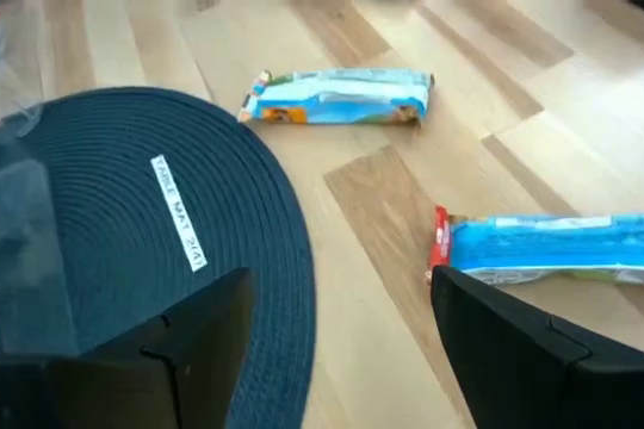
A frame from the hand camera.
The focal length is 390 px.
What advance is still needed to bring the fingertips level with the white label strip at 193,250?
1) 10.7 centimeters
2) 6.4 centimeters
1
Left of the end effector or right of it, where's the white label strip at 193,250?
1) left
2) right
1
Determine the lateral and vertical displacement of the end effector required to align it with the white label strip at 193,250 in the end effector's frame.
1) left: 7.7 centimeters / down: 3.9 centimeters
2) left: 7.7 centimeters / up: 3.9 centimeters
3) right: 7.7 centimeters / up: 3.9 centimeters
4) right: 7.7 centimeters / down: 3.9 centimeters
1
